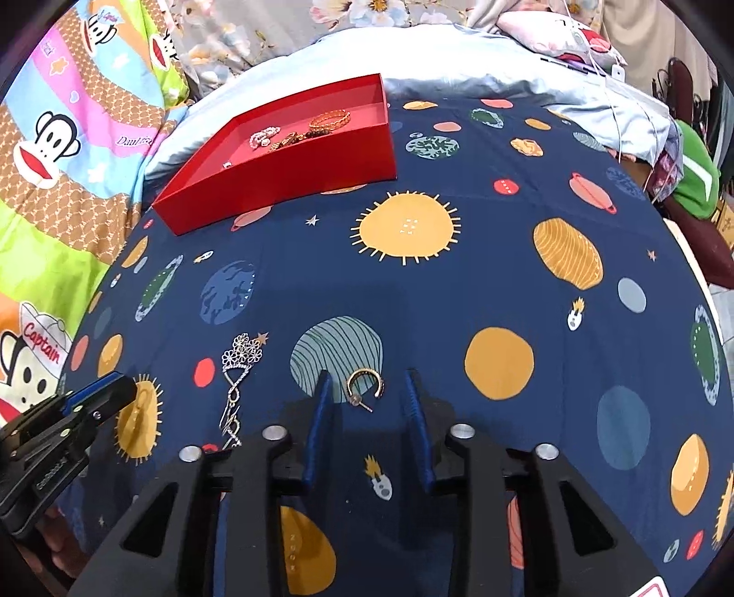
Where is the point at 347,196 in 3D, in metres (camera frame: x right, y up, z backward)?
(-0.016, 0.087, -0.209)

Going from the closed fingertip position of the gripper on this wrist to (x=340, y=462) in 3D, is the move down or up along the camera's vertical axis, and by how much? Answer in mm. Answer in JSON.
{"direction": "down", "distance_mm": 31}

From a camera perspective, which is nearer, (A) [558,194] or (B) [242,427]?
(B) [242,427]

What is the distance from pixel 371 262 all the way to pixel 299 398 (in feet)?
0.287

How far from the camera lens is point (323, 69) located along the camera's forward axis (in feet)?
1.504

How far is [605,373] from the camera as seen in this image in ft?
0.337

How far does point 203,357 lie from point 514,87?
523 millimetres

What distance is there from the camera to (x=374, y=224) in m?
0.185

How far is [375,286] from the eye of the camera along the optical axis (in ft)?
0.520

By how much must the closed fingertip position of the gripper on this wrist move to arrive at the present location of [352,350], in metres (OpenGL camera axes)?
(-0.009, 0.016, -0.012)

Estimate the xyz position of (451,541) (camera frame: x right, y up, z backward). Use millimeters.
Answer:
(34, -95, -84)

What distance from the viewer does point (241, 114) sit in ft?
1.098

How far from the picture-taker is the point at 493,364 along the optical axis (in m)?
0.122

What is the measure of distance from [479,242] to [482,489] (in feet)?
0.463

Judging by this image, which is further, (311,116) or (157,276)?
(311,116)

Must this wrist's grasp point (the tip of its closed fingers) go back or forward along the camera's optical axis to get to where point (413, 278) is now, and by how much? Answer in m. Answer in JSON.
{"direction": "forward", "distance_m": 0.027}

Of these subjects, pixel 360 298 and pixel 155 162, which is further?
pixel 155 162

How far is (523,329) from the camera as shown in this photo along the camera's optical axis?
12.7cm

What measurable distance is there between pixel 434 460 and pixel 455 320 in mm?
82

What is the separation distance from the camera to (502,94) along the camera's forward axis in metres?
0.312

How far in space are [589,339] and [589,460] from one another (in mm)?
62

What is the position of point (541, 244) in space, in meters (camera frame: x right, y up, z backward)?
(0.108, 0.040, -0.150)

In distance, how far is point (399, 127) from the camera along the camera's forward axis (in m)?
0.269

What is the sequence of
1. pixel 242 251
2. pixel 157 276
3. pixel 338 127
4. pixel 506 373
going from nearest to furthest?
pixel 506 373
pixel 242 251
pixel 157 276
pixel 338 127

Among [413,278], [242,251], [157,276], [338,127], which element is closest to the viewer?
[413,278]

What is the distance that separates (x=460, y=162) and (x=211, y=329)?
233mm

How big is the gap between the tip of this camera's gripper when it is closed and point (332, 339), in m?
0.034
